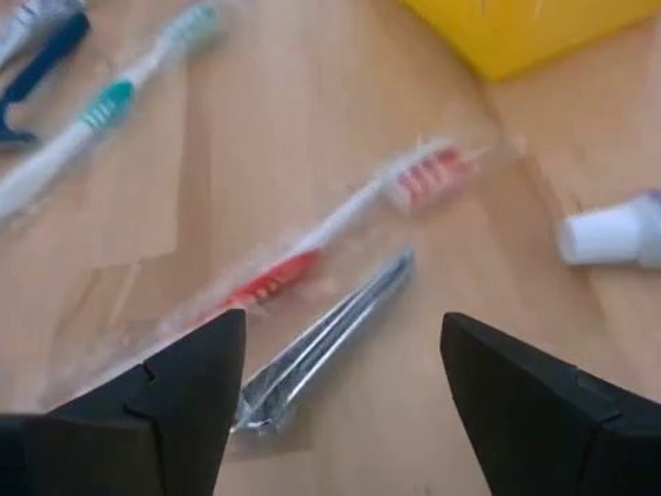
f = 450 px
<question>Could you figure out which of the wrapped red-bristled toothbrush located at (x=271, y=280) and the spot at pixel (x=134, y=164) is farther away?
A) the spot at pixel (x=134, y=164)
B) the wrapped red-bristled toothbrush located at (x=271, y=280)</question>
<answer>A</answer>
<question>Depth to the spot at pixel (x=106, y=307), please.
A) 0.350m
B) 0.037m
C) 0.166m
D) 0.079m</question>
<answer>C</answer>
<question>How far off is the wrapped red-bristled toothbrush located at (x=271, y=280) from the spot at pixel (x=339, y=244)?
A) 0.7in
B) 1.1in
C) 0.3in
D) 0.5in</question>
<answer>B</answer>
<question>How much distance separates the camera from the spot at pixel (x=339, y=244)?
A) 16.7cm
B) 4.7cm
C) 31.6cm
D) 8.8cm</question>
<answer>A</answer>
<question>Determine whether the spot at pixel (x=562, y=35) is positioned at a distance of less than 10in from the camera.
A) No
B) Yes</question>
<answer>B</answer>
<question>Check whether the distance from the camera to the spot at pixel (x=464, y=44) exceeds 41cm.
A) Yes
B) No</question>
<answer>B</answer>
